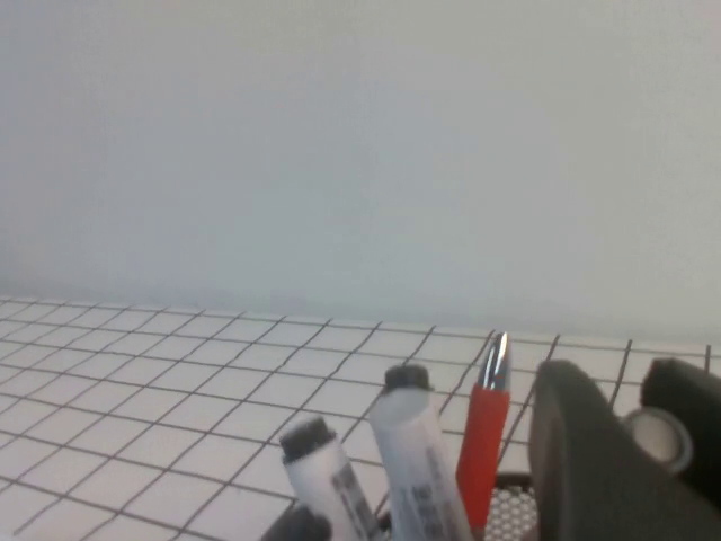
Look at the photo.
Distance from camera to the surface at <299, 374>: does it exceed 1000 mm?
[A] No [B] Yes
A
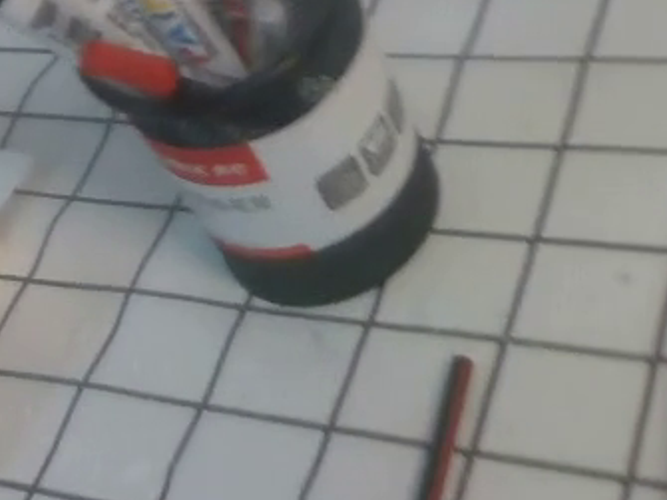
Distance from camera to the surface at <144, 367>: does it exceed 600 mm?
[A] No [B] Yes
A
